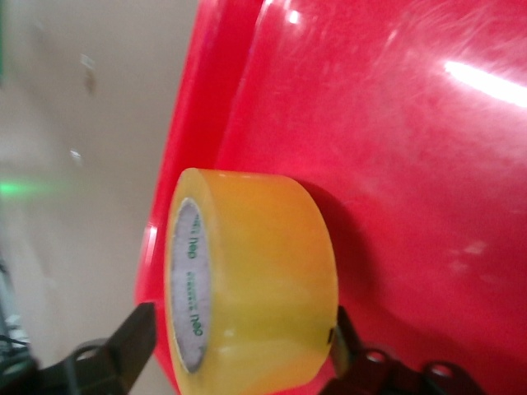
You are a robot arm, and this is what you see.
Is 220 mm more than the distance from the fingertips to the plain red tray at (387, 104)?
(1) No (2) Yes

(2)

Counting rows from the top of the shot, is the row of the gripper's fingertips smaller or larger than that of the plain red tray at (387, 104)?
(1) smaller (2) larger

(2)

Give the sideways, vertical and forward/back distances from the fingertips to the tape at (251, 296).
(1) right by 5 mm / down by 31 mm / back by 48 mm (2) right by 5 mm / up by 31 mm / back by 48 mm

(2)

